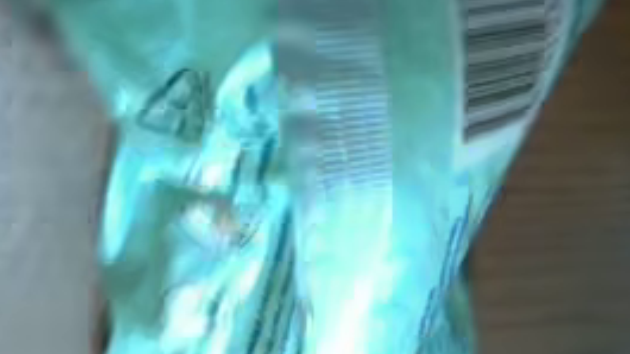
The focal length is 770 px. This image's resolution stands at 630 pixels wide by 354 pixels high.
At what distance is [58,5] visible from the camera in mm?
106

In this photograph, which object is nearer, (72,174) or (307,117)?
(307,117)

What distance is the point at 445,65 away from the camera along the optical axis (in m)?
0.100

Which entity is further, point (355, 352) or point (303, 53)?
point (355, 352)

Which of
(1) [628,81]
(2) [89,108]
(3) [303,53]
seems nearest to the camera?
(3) [303,53]

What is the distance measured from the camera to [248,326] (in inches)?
5.01

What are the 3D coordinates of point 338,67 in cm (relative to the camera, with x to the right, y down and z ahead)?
(0.3, -1.4, 9.7)

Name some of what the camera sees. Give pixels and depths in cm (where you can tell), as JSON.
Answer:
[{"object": "packet", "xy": [293, 196]}, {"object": "printed black barcode", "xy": [514, 17], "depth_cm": 10.1}]

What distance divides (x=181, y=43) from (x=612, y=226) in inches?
4.70

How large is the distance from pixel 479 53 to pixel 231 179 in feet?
0.135

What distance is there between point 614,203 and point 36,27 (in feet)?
0.425

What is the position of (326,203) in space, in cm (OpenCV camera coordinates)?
(0.2, 0.4, 10.7)

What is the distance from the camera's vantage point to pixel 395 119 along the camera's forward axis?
0.102m

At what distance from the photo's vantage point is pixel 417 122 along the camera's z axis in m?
0.103

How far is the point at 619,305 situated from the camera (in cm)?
20.7

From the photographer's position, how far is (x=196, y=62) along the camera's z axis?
4.25 inches

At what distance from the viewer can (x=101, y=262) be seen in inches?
5.61
